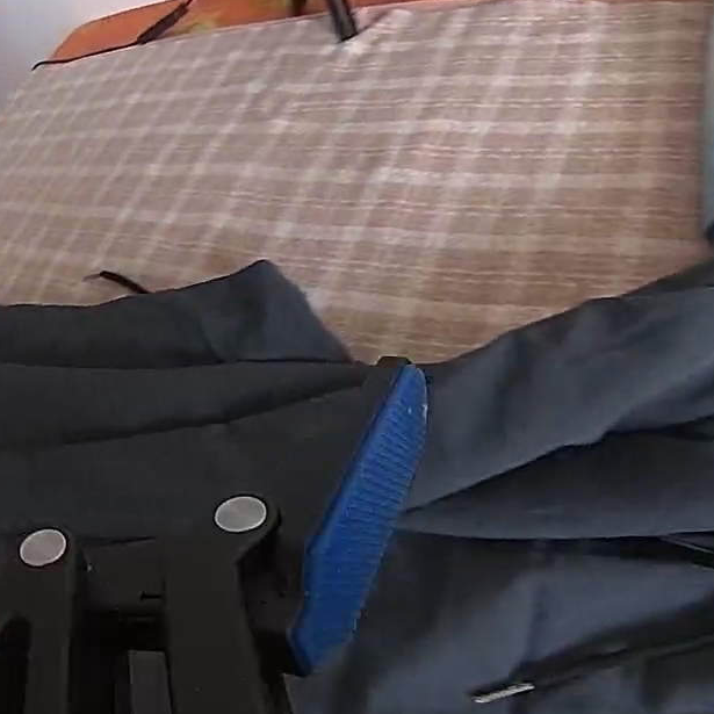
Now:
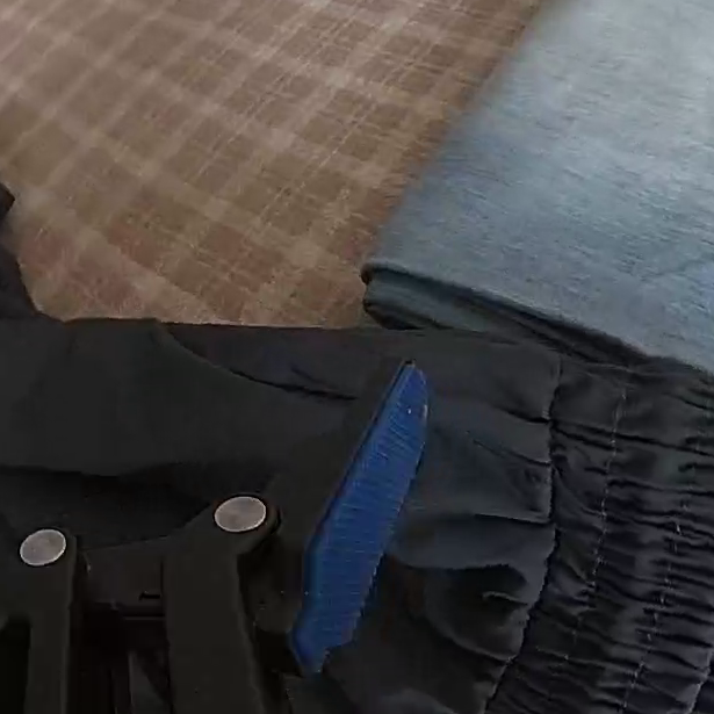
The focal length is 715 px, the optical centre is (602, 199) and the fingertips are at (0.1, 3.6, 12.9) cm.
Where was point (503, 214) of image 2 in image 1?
out of view
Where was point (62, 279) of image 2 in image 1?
[400, 344]
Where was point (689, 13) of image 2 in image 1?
out of view
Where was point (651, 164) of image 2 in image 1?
out of view
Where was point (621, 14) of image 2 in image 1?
out of view
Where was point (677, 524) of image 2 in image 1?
out of view
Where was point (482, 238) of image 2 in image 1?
out of view
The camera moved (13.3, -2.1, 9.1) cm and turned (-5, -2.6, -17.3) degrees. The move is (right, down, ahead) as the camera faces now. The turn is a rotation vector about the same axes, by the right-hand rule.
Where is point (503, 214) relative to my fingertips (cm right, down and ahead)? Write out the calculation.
In image 1: out of view, so can't triangulate
Depth ~ 21.6 cm
Right of the camera = (x - centre x) * depth / focal length = (503 - 602) * 21.6 / 715 = -3.0 cm
Down from the camera = (y - centre y) * depth / focal length = (214 - 199) * 21.6 / 715 = 0.5 cm
From the fingertips = (right, down, depth) - fingertips = (-3.0, 0.5, 21.6) - (0.1, 3.6, 12.9) = (-3.1, -3.1, 8.7) cm
Would closing now pinch that exact spot? no
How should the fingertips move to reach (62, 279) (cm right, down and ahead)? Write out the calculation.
In image 1: (400, 344)
Lens distortion: too large to triangulate
Depth ~ 23.4 cm
Right of the camera ~ -22.6 cm
Down from the camera ~ 3.3 cm
From the fingertips = (right, down, depth) - fingertips = (-22.6, 3.3, 23.4) - (0.1, 3.6, 12.9) = (-22.7, -0.3, 10.5) cm
Would closing now pinch that exact spot? no
